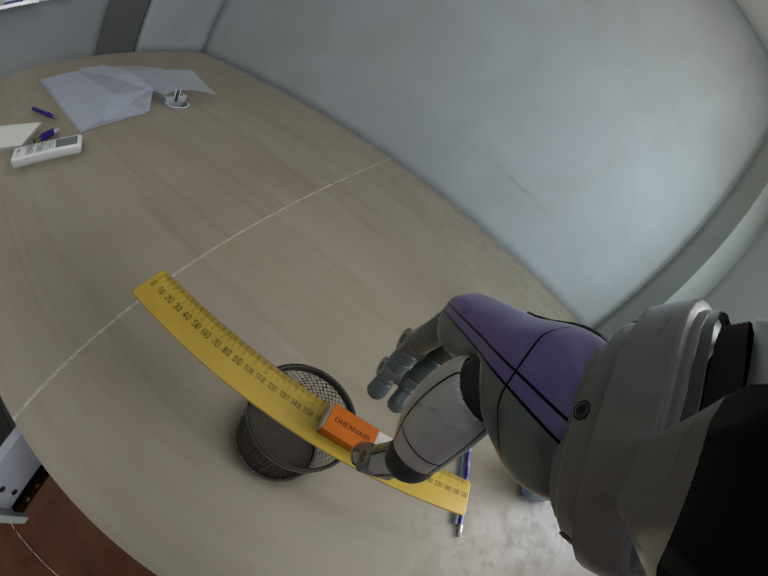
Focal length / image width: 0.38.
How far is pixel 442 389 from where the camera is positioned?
8.6cm

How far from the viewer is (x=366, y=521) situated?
22.9cm

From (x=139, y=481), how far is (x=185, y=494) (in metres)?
0.043

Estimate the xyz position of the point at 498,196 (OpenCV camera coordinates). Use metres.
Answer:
(0.430, -0.344, 1.003)

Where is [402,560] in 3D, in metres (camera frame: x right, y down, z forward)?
(0.019, 0.284, 0.210)

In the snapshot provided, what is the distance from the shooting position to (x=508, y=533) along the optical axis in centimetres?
28.4

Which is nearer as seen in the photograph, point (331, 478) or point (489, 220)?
point (331, 478)

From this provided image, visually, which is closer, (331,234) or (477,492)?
(477,492)

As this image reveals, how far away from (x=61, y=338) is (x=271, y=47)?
1.328 metres

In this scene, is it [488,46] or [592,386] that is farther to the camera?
[488,46]

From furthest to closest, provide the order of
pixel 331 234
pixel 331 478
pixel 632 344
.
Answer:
1. pixel 331 234
2. pixel 331 478
3. pixel 632 344

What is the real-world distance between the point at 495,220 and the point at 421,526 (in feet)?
3.409

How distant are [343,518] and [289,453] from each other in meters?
0.085

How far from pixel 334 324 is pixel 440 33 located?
3.419 ft

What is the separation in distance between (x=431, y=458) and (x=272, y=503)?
0.690 feet

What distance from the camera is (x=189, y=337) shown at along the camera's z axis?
16.7cm

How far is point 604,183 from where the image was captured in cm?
82.8

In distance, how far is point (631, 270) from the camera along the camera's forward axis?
3.086 feet

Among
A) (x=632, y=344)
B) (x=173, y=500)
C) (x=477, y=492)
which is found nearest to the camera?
(x=632, y=344)

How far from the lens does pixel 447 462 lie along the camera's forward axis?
0.089 meters

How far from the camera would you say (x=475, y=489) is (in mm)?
316

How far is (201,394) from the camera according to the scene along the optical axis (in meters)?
0.229

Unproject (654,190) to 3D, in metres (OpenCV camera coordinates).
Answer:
(1.061, -0.383, 0.749)
